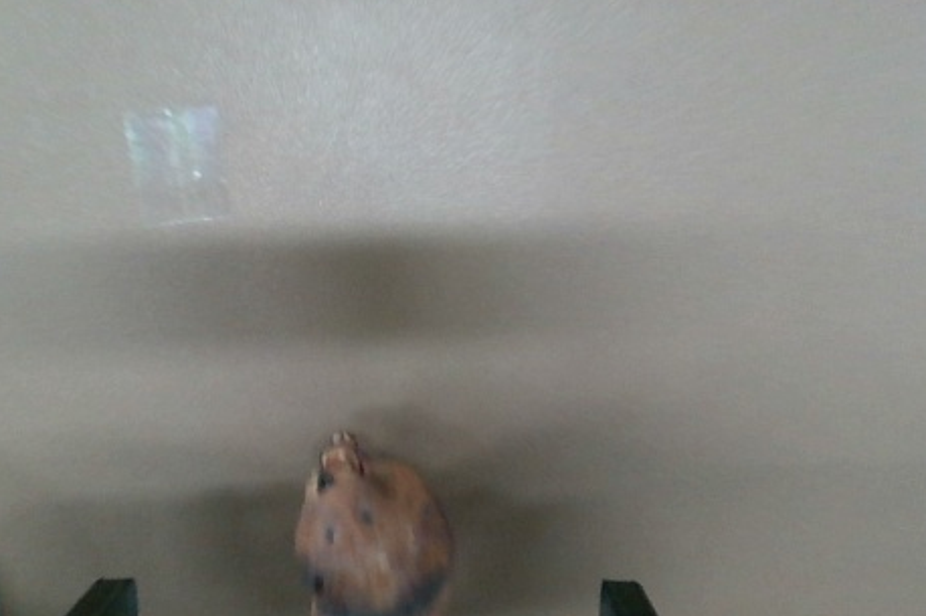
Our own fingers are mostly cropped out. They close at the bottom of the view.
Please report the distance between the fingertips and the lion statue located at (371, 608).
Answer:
Around 15 mm
